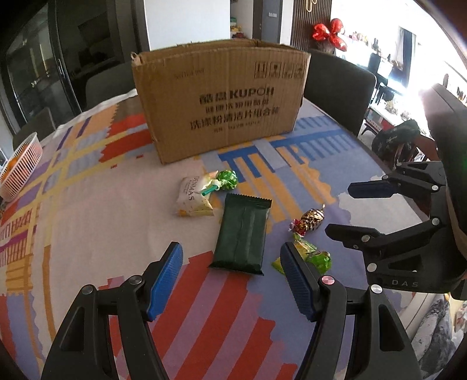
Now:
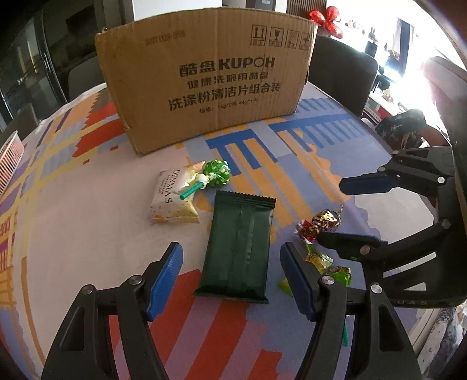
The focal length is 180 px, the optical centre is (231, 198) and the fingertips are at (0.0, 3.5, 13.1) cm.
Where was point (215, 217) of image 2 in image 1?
[225, 213]
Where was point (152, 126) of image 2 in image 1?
[176, 141]
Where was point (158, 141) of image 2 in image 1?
[180, 153]
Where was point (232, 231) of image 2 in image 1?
[238, 223]
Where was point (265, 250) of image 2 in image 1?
[262, 237]
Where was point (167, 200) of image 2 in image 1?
[190, 197]
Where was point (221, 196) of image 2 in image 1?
[230, 197]
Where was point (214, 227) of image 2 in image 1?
[224, 220]
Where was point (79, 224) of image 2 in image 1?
[108, 218]
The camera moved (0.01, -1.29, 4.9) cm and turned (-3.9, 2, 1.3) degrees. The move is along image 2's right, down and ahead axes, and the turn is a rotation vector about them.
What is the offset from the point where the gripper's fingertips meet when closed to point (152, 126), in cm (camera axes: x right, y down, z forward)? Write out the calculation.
Match in image 1: (176, 141)
Lens distortion: too large to triangulate
Depth ≈ 16.1 cm
Right of the camera ≈ -8.1 cm
Down from the camera ≈ -7.5 cm
Offset = (right, down, depth) − fingertips = (-8.1, -7.5, 16.1) − (0.0, 3.5, 13.1) = (-8.1, -11.0, 3.0) cm
Between the fingers? no
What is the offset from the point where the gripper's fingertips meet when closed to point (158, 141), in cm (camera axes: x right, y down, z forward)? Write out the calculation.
Match in image 1: (180, 153)
Lens distortion: too large to triangulate
Depth ≈ 18.2 cm
Right of the camera ≈ -8.2 cm
Down from the camera ≈ -6.4 cm
Offset = (right, down, depth) − fingertips = (-8.2, -6.4, 18.2) − (0.0, 3.5, 13.1) = (-8.2, -9.9, 5.1) cm
Between the fingers? no
